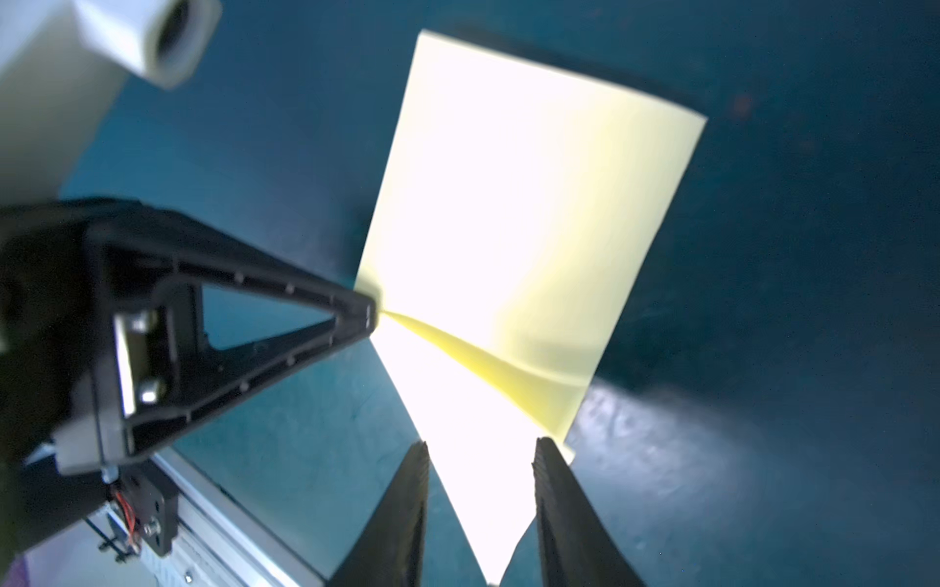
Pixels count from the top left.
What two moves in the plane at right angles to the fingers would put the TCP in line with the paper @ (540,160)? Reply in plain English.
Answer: Jog 1.0 inches to the right and 2.7 inches up.
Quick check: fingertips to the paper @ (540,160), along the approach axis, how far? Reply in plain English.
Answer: The paper @ (540,160): 2.5 inches.
